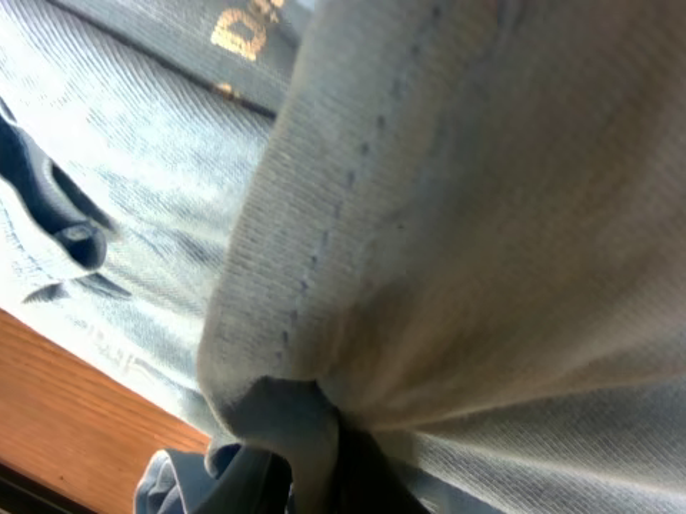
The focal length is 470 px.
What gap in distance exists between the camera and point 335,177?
71 mm

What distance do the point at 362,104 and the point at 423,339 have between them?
4.3 cm

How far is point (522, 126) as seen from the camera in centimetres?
6.6

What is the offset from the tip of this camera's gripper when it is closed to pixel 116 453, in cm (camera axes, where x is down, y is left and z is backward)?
(5.8, 9.9, -11.4)

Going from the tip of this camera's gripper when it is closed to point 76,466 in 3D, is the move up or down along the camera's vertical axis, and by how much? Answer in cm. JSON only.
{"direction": "down", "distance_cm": 7.5}

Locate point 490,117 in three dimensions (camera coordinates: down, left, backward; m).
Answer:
(-0.019, -0.021, -0.066)

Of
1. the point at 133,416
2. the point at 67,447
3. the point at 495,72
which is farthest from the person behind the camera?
the point at 67,447

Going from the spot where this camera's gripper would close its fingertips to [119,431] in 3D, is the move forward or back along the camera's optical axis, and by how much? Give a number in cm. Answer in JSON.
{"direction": "forward", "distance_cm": 10.1}

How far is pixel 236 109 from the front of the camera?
7.3cm

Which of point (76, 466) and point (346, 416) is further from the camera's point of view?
point (76, 466)

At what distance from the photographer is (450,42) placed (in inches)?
2.41

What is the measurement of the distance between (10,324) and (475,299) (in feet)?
0.570

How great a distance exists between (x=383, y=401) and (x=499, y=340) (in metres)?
0.025

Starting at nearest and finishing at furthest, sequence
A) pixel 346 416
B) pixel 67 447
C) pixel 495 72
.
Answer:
pixel 495 72 < pixel 346 416 < pixel 67 447

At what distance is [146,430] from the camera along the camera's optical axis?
18.8 centimetres

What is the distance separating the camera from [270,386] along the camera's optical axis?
0.089 m

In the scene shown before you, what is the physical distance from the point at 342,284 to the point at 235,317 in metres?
0.021

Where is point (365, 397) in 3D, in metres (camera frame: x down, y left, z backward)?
(0.027, -0.004, -0.091)

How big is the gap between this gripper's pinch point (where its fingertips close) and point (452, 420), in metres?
0.029

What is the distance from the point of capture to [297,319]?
83 millimetres

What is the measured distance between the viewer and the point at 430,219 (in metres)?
0.075

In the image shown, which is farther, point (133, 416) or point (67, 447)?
point (67, 447)

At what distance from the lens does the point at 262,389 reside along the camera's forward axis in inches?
3.51

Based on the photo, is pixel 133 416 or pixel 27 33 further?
pixel 133 416

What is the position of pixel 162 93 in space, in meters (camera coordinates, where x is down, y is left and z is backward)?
(-0.026, 0.029, -0.072)

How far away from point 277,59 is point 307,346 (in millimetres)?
49
